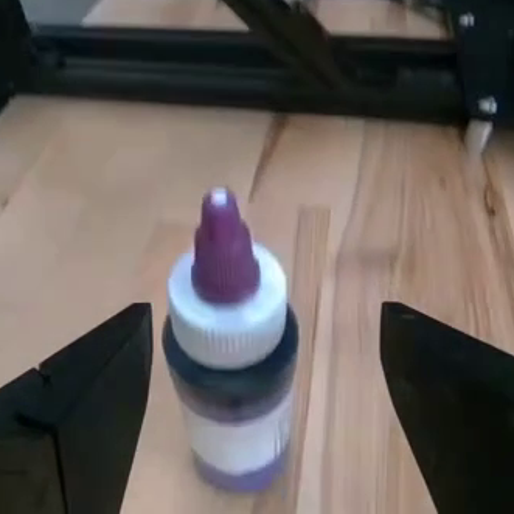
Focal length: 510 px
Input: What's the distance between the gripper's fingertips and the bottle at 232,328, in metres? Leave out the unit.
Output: 0.009
